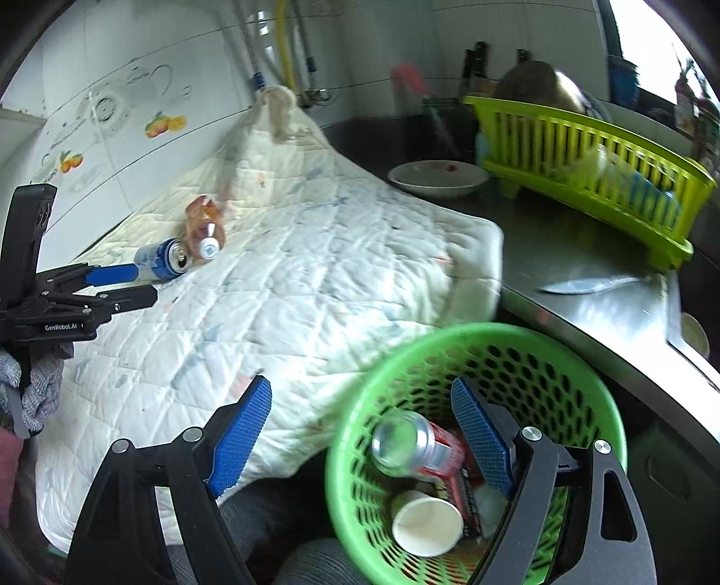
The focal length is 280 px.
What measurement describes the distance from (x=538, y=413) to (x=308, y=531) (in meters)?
0.40

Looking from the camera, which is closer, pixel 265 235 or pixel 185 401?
pixel 185 401

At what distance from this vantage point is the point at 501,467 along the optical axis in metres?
0.06

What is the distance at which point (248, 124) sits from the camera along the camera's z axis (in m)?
0.43

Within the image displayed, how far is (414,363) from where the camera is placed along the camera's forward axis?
26.6cm

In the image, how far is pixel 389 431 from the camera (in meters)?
0.23

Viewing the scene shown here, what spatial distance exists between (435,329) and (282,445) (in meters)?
0.20

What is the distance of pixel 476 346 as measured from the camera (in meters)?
0.27

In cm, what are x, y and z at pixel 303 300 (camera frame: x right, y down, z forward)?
(-5.7, -0.6, 28.0)

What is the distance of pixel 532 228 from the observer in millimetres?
327

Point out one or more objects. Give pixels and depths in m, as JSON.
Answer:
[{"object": "red can", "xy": [414, 446], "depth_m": 0.211}, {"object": "steel counter", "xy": [585, 252], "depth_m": 0.274}, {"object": "green basket", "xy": [450, 347], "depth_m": 0.271}, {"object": "knife", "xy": [585, 284], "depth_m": 0.237}, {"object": "paper cup", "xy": [428, 522], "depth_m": 0.208}]

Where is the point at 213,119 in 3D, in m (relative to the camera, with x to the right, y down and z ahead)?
(-0.331, -0.424, 0.459)

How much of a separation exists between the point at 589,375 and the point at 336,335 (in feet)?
0.82

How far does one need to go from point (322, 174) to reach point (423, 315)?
1.217 ft

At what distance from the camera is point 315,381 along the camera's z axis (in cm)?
23.7

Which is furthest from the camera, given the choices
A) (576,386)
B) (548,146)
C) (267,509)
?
(267,509)

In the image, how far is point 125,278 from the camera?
20.9 cm
